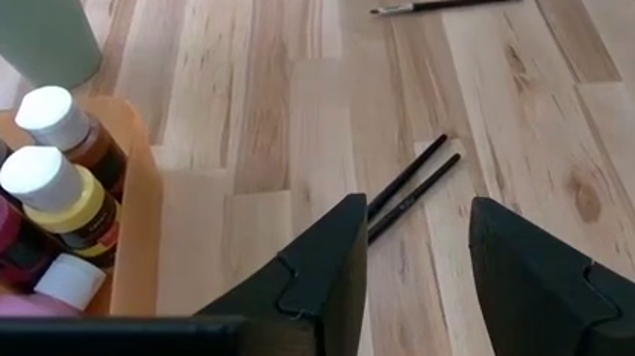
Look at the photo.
### For an observer way out past the thin dark-handled paintbrush seen at (x=423, y=6) and the pink bottle seen at (x=68, y=284), facing the camera, which would be the background object, the pink bottle seen at (x=68, y=284) or the thin dark-handled paintbrush seen at (x=423, y=6)?
the pink bottle

### Adding atmospheric haze in post, where far objects fade toward gray, which of the thin dark-handled paintbrush seen at (x=423, y=6) or the pink bottle seen at (x=68, y=284) would fade more toward gray?
the thin dark-handled paintbrush

### Is it wrong to say the thin dark-handled paintbrush seen at (x=423, y=6) isn't to the left of the pink bottle seen at (x=68, y=284)?
no

### Would pulling the pink bottle seen at (x=68, y=284) to the left bring it closer to the centre of the photo?
no

